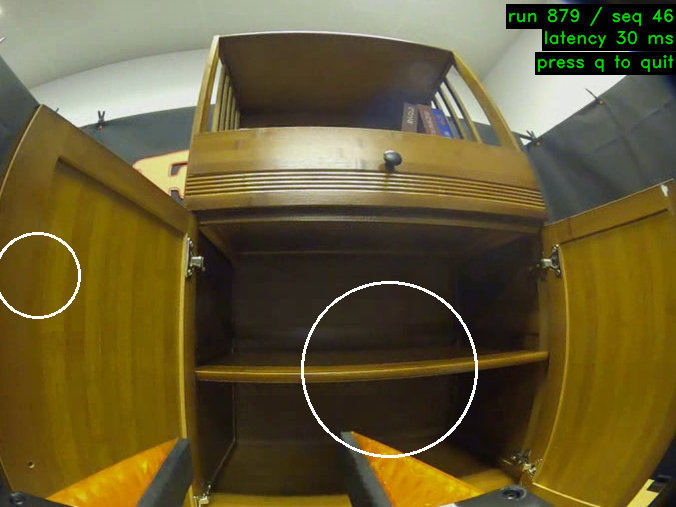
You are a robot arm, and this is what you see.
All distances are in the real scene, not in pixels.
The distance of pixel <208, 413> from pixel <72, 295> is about 35.3 centimeters.
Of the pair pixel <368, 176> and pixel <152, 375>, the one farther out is pixel <368, 176>.
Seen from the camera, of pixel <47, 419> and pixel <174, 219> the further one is pixel <174, 219>.
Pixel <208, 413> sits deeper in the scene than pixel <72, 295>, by 24.6 centimeters.
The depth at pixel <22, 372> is 9.6 centimeters.
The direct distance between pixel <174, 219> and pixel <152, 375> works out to 19.8 centimeters.
